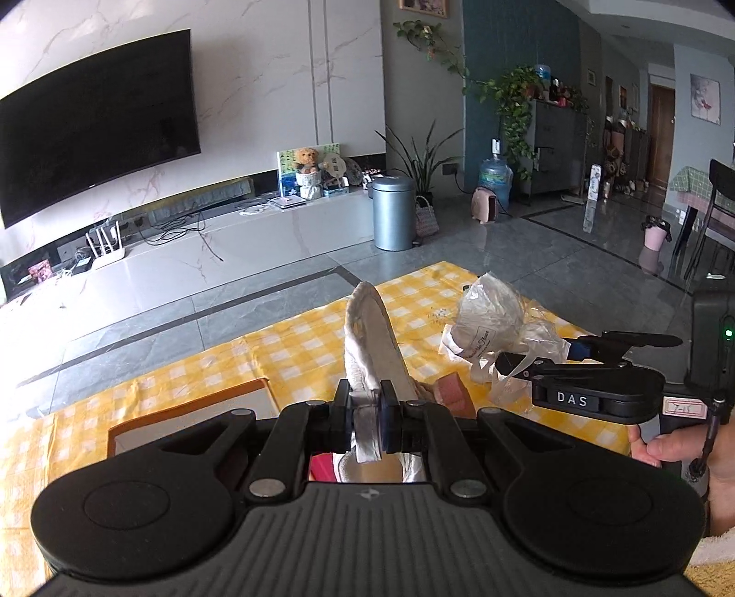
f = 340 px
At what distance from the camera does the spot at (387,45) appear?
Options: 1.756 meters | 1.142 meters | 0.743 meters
1.756 meters
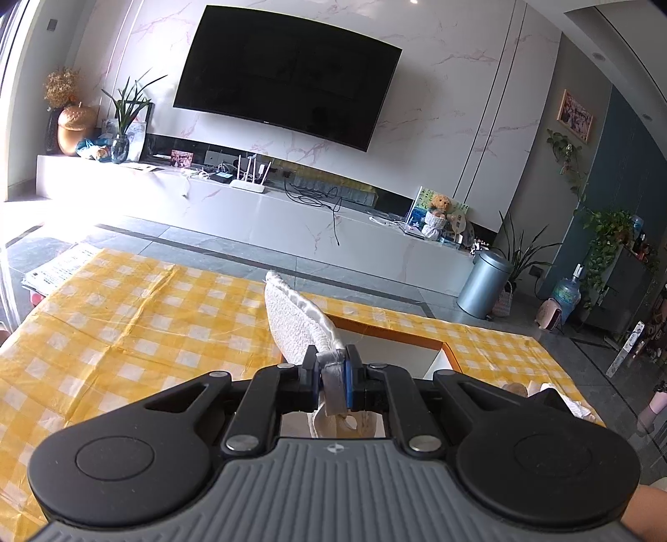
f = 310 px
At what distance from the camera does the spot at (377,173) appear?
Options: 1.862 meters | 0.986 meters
1.862 meters
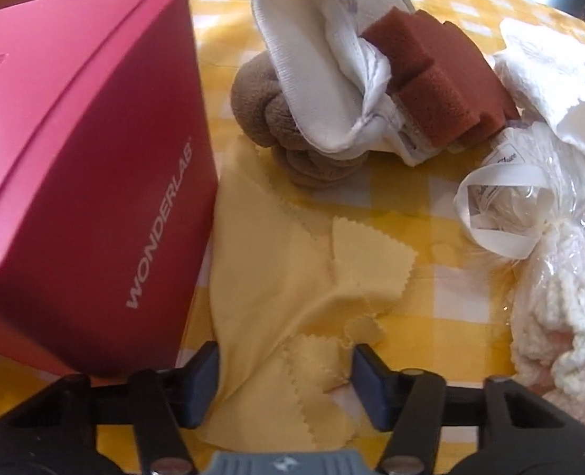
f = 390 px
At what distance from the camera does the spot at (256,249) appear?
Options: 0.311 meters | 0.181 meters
0.181 meters
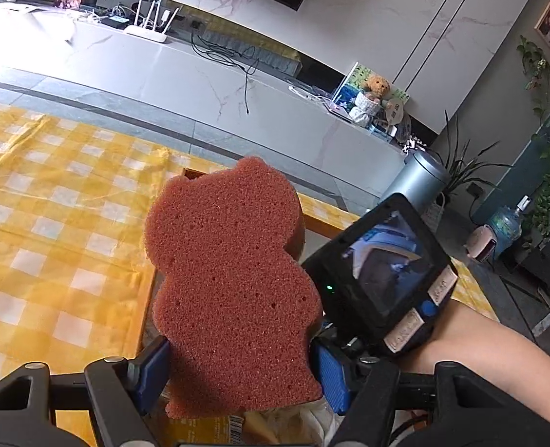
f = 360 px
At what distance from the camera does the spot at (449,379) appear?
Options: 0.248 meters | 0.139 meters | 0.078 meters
0.078 meters
